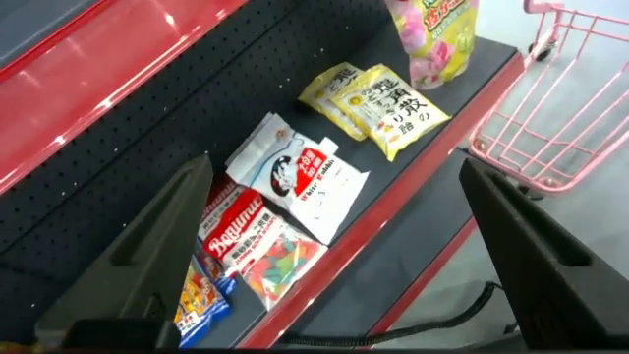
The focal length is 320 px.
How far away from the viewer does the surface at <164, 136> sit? 0.551 metres.
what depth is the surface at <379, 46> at 0.688 metres.
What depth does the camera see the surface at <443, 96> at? 0.586 metres.
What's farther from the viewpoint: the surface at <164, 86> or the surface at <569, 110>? The surface at <569, 110>.
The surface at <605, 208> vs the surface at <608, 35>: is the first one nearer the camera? Yep.
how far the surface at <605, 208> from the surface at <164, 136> 1.123 metres.
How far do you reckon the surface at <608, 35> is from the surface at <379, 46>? 0.953 metres.
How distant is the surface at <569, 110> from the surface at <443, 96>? 0.745 metres.
